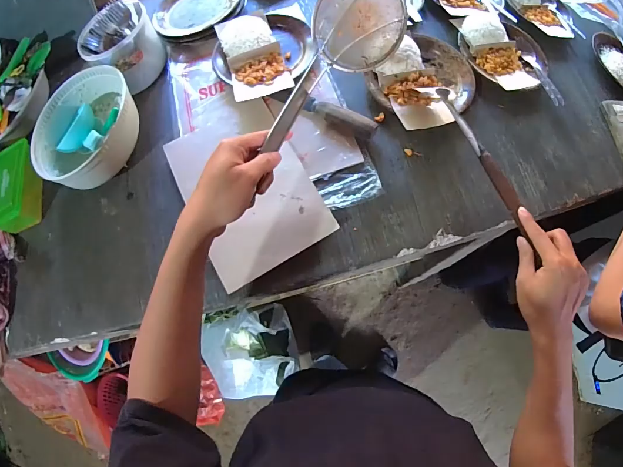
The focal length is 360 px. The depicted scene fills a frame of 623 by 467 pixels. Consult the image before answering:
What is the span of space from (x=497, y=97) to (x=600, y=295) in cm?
38.3

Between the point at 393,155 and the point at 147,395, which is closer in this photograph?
the point at 147,395

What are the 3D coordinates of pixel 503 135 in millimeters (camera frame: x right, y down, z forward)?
(323, -170, 538)

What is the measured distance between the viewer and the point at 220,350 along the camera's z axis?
102.8 cm

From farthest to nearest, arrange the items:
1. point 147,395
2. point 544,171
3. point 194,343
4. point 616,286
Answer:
point 544,171 → point 616,286 → point 194,343 → point 147,395

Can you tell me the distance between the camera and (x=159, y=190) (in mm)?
560

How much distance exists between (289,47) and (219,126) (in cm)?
19.0

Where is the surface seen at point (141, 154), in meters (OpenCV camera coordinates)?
(-0.301, -0.134, 0.572)

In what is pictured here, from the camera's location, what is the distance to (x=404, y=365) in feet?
4.473

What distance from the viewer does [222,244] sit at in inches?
20.52

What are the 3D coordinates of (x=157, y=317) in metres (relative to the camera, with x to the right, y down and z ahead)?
(-0.154, 0.081, 0.326)

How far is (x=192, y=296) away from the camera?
343 mm

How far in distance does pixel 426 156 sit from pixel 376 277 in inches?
37.46

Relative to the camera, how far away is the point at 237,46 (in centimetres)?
56.9

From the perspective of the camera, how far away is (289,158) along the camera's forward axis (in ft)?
1.789

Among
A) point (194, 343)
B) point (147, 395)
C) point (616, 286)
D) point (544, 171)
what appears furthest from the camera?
point (544, 171)

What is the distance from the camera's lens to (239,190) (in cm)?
33.6

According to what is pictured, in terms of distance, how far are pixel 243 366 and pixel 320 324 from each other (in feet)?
1.451

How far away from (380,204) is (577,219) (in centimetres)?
126.5

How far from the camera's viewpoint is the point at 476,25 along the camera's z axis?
0.552m

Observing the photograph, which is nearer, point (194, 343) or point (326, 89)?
point (194, 343)

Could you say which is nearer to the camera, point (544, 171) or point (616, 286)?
point (616, 286)

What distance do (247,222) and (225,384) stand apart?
746 millimetres
